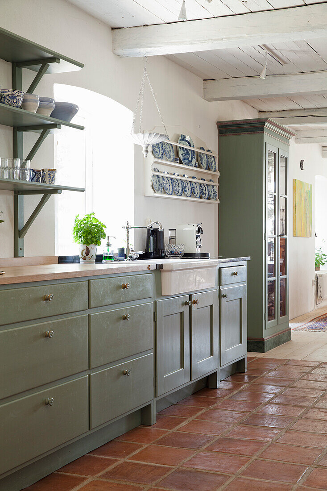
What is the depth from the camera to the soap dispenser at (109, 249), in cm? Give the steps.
Edge pixels: (108, 235), (106, 262)
True size across the line of sight: about 18.3 cm
Size in the image = sqrt((108 - 106)^2 + (262 - 235)^2) = 27 px
Focal length: about 540 px
Distance = focal length * true size / size in the image = 540 * 18.3 / 27 = 366.0 cm
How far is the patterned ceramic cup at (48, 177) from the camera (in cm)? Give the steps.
Edge pixels: (50, 168), (50, 184)
True size across the line of sight: about 8.8 cm
Size in the image = 184 - 168 = 16 px
Distance = focal length * true size / size in the image = 540 * 8.8 / 16 = 297.0 cm
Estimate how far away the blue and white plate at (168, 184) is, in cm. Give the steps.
Edge pixels: (166, 171), (168, 194)
True size across the line of sight: about 19.5 cm
Size in the image = sqrt((168 - 166)^2 + (194 - 171)^2) = 23 px
Distance = focal length * true size / size in the image = 540 * 19.5 / 23 = 457.8 cm
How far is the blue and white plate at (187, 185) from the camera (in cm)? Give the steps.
Edge pixels: (184, 174), (188, 197)
True size across the line of sight: about 20.6 cm
Size in the image = sqrt((188 - 184)^2 + (197 - 174)^2) = 23 px
Distance = focal length * true size / size in the image = 540 * 20.6 / 23 = 483.7 cm
